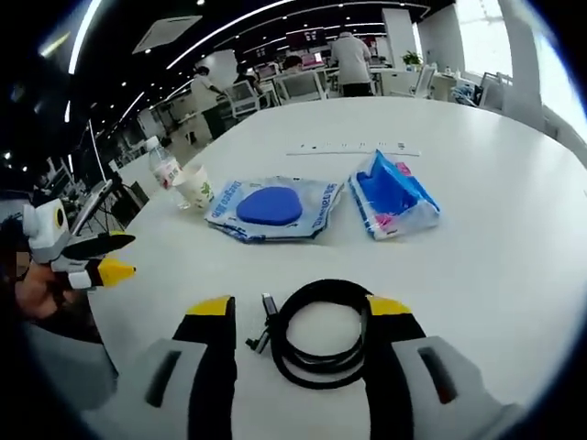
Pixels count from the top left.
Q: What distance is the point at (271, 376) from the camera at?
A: Approximately 13.1 cm
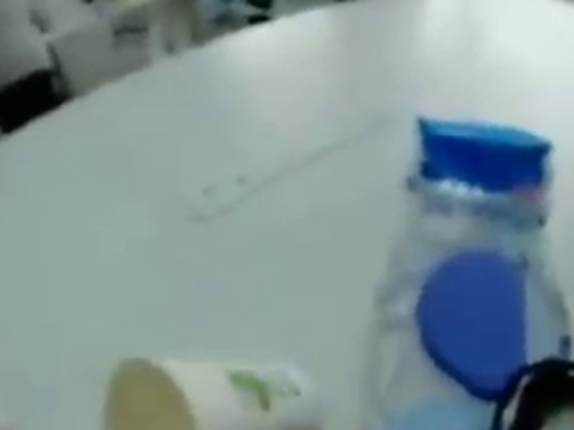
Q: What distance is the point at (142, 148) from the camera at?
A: Approximately 50.0 cm
